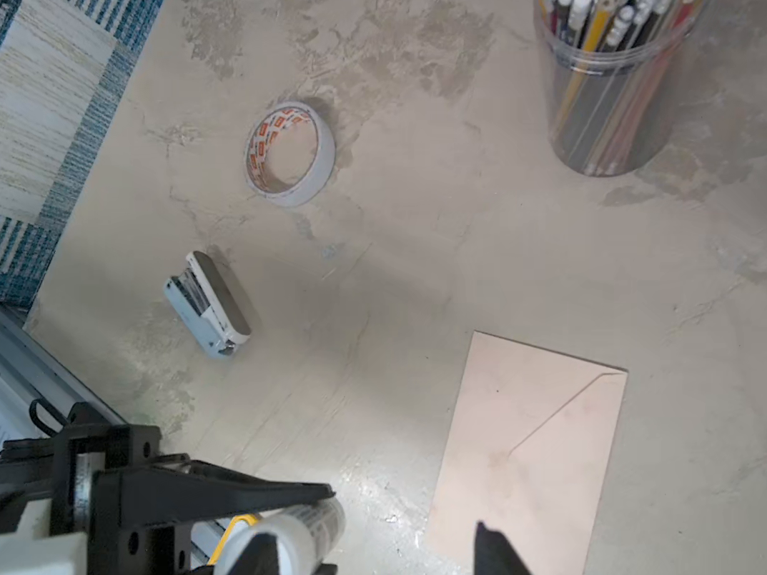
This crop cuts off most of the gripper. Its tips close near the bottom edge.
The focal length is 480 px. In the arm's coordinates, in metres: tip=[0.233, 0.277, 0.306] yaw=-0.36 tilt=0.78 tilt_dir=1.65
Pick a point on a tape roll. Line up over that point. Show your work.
Tape roll: at (287, 113)
Going straight down, the gripper lands at: (527, 448)
Gap right in the picture ≈ -0.202 m
Gap up in the picture ≈ 0.292 m
Picture right, in the arm's axes = (cos(yaw), sin(yaw)) = (cos(-0.36), sin(-0.36)) = (0.936, -0.352)
Picture up, in the arm's axes = (-sin(yaw), cos(yaw)) = (0.352, 0.936)
Move = gap right × picture right + gap up × picture up = -0.202 × (0.936, -0.352) + 0.292 × (0.352, 0.936) = (-0.086, 0.344) m
Target = tip + move = (0.233, 0.277) + (-0.086, 0.344) = (0.147, 0.621) m
Distance to move = √((-0.086)² + 0.344²) = 0.355 m
Already lined up (within 0.02 m)? 0.355 ≥ 0.02, so no
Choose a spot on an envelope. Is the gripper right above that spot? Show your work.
Envelope: at (530, 438)
Going straight down, the gripper lands at: (527, 448)
Gap right in the picture ≈ 0.003 m
Gap up in the picture ≈ 0.007 m
Picture right, in the arm's axes = (cos(yaw), sin(yaw)) = (cos(-0.36), sin(-0.36)) = (0.936, -0.352)
Picture up, in the arm's axes = (-sin(yaw), cos(yaw)) = (0.352, 0.936)
Move = gap right × picture right + gap up × picture up = 0.003 × (0.936, -0.352) + 0.007 × (0.352, 0.936) = (0.005, 0.005) m
Target = tip + move = (0.233, 0.277) + (0.005, 0.005) = (0.238, 0.282) m
Distance to move = √(0.005² + 0.005²) = 0.007 m
Lined up (within 0.02 m)? 0.007 < 0.02, so yes
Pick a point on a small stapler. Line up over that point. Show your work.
Small stapler: at (196, 292)
Going straight down, the gripper lands at: (527, 448)
Gap right in the picture ≈ -0.296 m
Gap up in the picture ≈ 0.132 m
Picture right, in the arm's axes = (cos(yaw), sin(yaw)) = (cos(-0.36), sin(-0.36)) = (0.936, -0.352)
Picture up, in the arm's axes = (-sin(yaw), cos(yaw)) = (0.352, 0.936)
Move = gap right × picture right + gap up × picture up = -0.296 × (0.936, -0.352) + 0.132 × (0.352, 0.936) = (-0.231, 0.228) m
Target = tip + move = (0.233, 0.277) + (-0.231, 0.228) = (0.002, 0.505) m
Distance to move = √((-0.231)² + 0.228²) = 0.325 m
Already lined up (within 0.02 m)? 0.325 ≥ 0.02, so no
